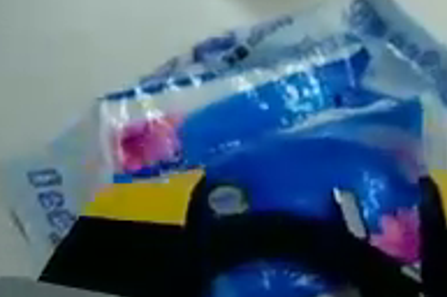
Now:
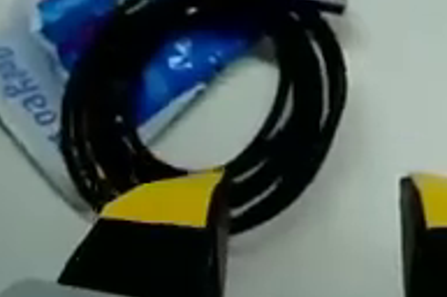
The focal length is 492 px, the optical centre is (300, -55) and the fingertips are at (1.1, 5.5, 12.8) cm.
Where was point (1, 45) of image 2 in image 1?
[49, 166]
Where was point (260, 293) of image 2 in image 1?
out of view
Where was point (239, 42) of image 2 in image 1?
[323, 284]
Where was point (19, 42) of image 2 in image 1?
[70, 167]
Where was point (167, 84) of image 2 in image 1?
out of view
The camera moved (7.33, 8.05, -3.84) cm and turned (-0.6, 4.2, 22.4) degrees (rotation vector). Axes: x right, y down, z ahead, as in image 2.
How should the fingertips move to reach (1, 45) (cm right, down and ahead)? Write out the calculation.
Match in image 1: (49, 166)
Lens distortion: too large to triangulate
Depth ~ 21.4 cm
Right of the camera ~ -15.3 cm
Down from the camera ~ 5.1 cm
Offset = (right, down, depth) - fingertips = (-15.3, 5.1, 21.4) - (1.1, 5.5, 12.8) = (-16.4, -0.4, 8.6) cm
Would the fingertips close on that exact spot? no
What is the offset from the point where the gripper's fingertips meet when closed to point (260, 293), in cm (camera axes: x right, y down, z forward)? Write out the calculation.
Match in image 1: out of view, so can't triangulate
Depth ~ 13.7 cm
Right of the camera ~ -1.4 cm
Down from the camera ~ 11.9 cm
Offset = (right, down, depth) - fingertips = (-1.4, 11.9, 13.7) - (1.1, 5.5, 12.8) = (-2.5, 6.4, 0.9) cm
Would the fingertips close on that exact spot? no
